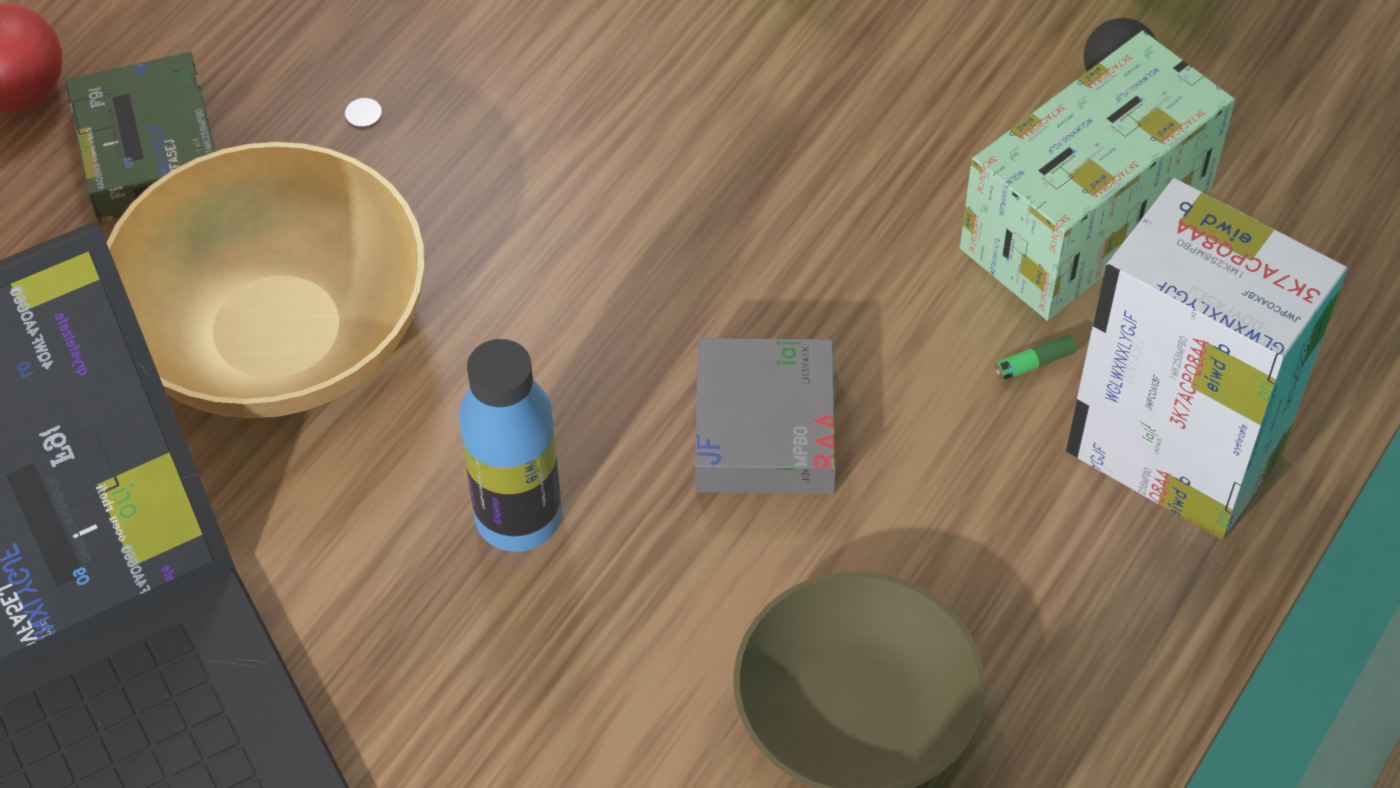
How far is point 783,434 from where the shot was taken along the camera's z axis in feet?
4.140

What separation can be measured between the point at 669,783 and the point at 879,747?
4.01 inches

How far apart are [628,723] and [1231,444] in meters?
0.319

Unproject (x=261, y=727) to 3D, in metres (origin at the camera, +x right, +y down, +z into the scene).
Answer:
(-0.209, 0.159, 1.187)

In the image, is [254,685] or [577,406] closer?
[254,685]

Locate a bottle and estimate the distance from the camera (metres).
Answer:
(509, 448), 1.176 metres

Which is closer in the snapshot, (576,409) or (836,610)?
(836,610)

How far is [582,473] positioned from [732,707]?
0.505ft

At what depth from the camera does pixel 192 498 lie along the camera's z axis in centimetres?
120.6

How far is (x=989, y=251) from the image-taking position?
1335 millimetres

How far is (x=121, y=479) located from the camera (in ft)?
3.877

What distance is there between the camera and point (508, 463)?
3.889 ft

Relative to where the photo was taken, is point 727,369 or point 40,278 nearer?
point 40,278

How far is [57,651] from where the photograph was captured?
3.972ft

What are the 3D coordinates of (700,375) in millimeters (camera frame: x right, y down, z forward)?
(0, -10, 1282)

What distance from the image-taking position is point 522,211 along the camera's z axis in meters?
1.375

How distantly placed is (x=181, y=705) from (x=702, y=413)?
0.972 ft

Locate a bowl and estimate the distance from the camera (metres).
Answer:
[859, 682], 1.208 metres

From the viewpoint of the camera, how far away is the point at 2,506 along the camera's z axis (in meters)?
1.159
